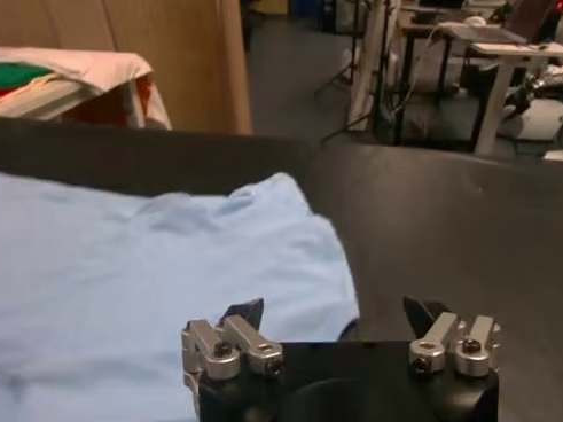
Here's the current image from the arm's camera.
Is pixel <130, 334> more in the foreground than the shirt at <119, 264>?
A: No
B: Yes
B
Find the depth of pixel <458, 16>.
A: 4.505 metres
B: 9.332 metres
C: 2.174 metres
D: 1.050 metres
C
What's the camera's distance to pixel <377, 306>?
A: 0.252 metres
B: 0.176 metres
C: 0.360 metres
C
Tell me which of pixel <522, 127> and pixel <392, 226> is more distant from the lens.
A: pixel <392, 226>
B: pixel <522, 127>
B
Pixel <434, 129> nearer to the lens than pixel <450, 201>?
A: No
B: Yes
A
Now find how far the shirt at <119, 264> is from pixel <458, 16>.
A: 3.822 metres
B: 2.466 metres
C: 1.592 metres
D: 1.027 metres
B
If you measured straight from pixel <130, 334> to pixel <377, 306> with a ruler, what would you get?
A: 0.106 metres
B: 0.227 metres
B
